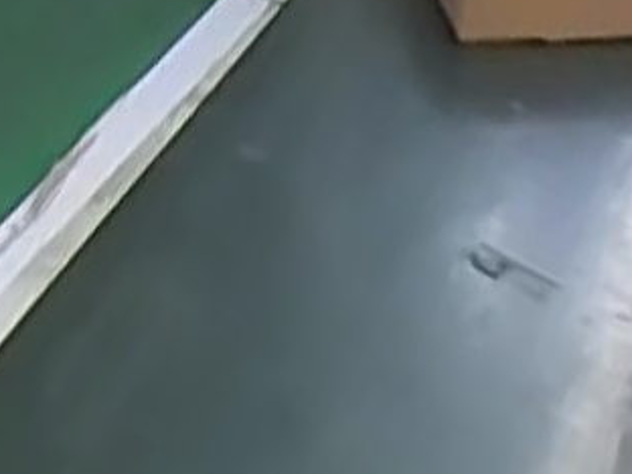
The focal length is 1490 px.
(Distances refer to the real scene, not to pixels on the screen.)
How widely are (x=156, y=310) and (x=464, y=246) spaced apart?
0.396 feet

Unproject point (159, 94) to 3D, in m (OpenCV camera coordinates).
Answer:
(-0.072, -0.066, 0.699)

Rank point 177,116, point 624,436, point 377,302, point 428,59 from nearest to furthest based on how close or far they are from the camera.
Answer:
point 624,436 < point 377,302 < point 177,116 < point 428,59

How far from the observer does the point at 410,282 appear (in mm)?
565

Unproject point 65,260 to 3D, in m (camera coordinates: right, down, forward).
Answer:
(-0.095, 0.009, 0.589)

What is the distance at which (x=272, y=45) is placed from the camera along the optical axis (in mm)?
773

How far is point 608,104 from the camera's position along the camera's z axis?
2.344 ft

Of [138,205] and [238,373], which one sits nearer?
[238,373]

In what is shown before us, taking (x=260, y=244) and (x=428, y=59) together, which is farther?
(x=428, y=59)

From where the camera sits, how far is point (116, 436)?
0.498 m

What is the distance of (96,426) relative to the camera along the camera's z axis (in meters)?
0.503

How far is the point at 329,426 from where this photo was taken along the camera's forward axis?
0.500 meters

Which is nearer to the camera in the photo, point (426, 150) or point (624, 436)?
point (624, 436)

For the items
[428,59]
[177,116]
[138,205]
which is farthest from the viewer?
[428,59]

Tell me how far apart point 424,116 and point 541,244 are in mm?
135

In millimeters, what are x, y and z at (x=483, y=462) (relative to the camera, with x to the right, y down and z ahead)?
(53, 72, 477)

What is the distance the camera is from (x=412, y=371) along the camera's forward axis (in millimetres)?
528

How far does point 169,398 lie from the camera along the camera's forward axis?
0.515 metres

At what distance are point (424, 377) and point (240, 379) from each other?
0.063 metres

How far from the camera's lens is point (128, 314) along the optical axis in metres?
0.554

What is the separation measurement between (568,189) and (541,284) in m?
0.068

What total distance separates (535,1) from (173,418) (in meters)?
0.369

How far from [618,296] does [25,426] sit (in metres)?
0.219
